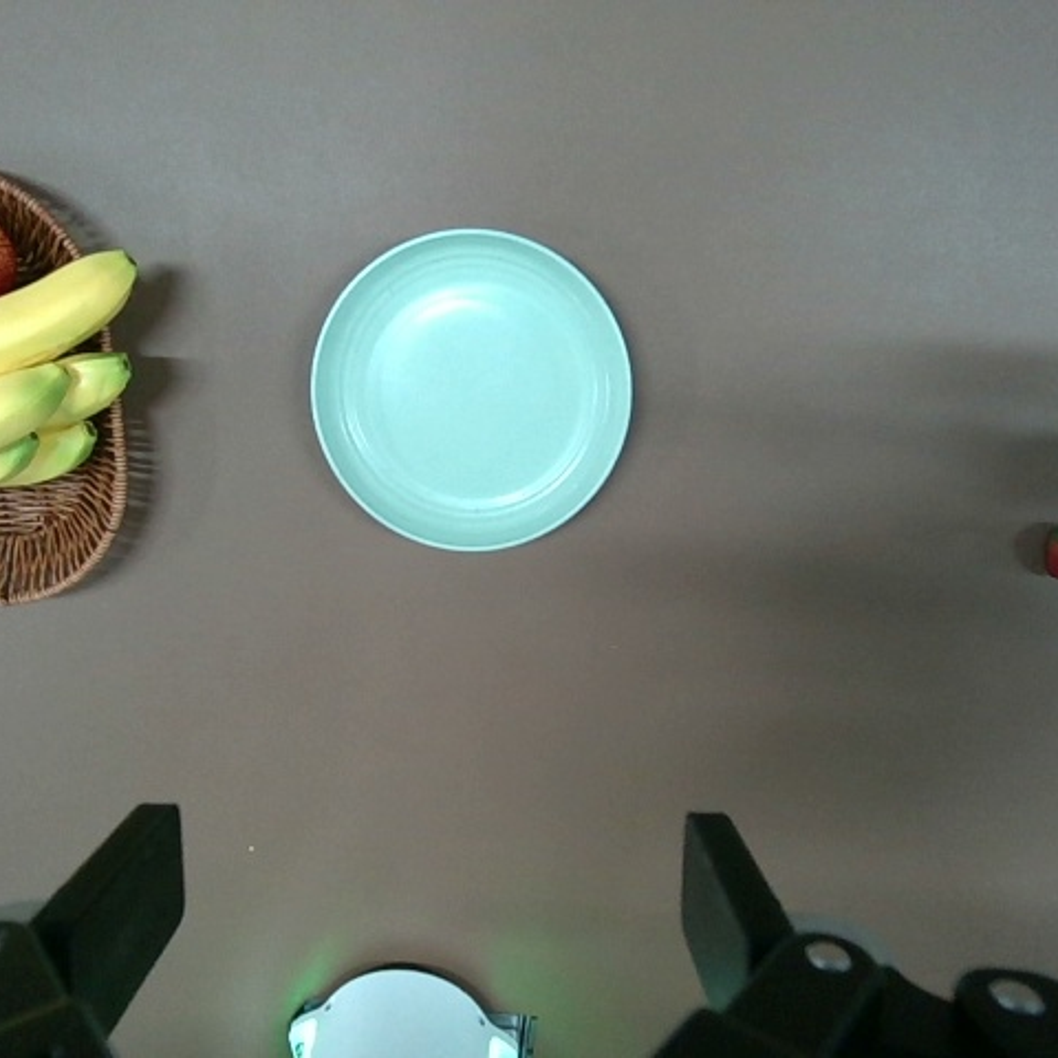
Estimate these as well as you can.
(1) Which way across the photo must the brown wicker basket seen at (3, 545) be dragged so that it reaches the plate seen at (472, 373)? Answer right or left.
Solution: Right.
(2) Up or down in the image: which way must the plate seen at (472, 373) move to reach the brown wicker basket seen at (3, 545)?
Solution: Down.
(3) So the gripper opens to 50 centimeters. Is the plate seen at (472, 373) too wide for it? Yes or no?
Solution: No.
